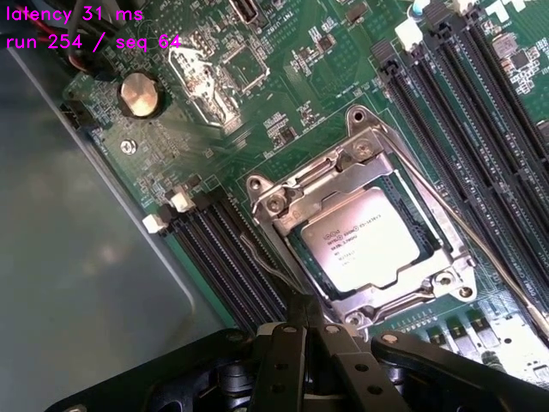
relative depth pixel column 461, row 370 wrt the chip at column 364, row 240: -68 mm
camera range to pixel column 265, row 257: 172 mm
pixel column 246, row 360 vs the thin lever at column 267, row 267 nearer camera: pixel column 246, row 360
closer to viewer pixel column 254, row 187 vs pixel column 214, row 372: pixel column 214, row 372
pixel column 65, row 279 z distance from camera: 131 mm
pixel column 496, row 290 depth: 151 mm
